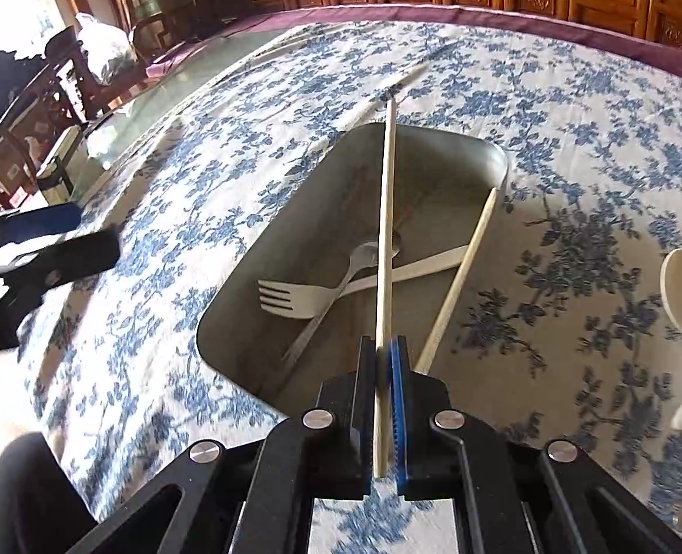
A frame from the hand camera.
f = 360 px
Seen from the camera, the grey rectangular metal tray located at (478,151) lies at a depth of 227 millimeters.
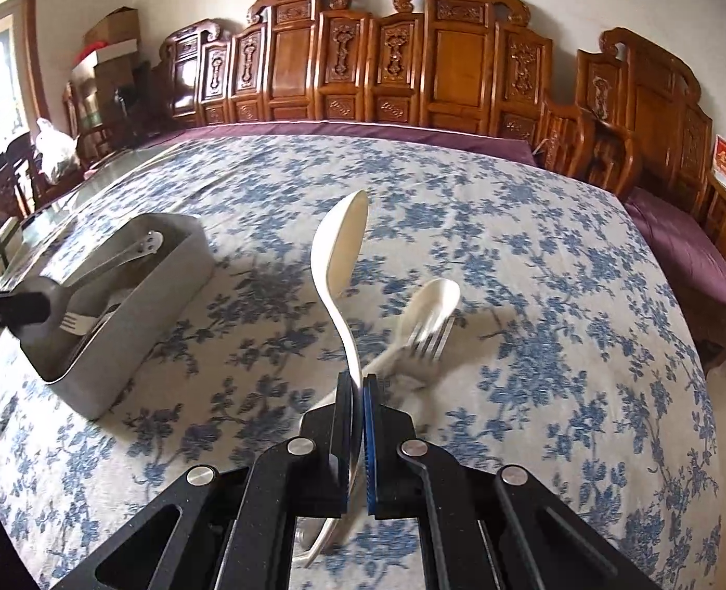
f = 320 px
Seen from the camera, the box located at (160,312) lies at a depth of 230 millimeters.
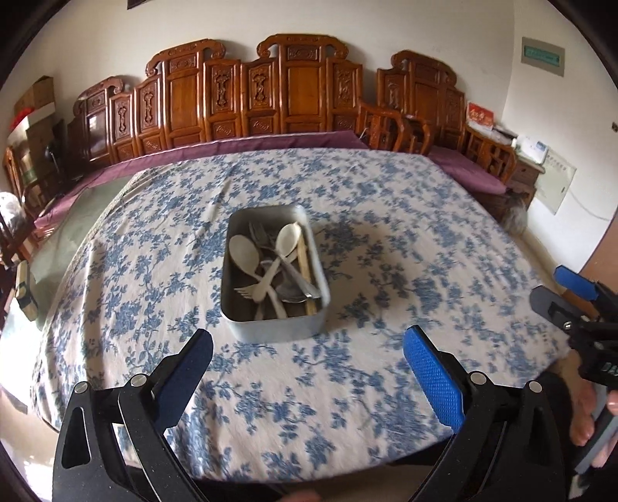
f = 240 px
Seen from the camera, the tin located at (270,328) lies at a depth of 247 millimeters.
